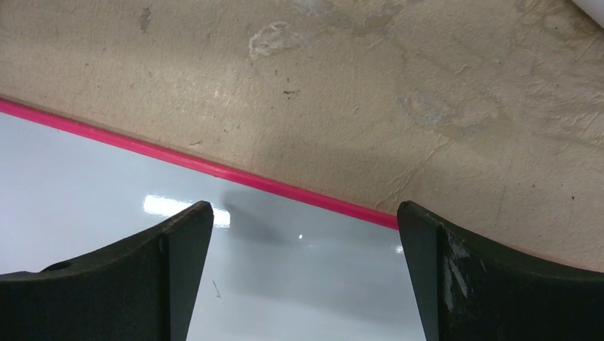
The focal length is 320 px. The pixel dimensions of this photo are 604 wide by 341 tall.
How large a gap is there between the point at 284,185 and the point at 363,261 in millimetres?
58

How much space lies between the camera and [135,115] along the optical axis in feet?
0.532

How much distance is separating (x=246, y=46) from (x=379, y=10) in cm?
6.3

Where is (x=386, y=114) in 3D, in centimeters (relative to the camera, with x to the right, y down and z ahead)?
(4.0, -2.6, 15.0)

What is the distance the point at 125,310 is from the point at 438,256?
0.302ft

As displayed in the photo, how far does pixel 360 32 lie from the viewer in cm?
14.3

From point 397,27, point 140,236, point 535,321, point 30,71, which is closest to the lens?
point 535,321

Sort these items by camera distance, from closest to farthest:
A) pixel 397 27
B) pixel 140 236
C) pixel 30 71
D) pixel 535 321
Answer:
pixel 535 321 < pixel 140 236 < pixel 397 27 < pixel 30 71

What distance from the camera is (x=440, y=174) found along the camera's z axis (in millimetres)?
153

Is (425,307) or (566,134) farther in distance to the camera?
(566,134)

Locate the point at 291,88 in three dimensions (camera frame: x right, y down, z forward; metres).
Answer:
(-0.005, -0.039, 0.152)

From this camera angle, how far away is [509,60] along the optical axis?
13.9 cm

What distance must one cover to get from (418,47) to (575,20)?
0.217ft

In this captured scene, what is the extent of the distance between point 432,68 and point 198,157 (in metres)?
0.122

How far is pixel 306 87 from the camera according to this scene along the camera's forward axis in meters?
0.151

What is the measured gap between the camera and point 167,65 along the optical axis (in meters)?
0.155

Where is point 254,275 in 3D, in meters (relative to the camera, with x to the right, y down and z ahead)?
(-0.026, 0.057, 0.174)

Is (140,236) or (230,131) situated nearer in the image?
(140,236)

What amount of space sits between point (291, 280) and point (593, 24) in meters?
0.184

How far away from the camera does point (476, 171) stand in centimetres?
15.1

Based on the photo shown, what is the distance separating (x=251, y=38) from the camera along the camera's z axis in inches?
5.86

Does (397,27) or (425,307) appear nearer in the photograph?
(425,307)

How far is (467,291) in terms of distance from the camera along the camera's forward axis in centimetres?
8.4
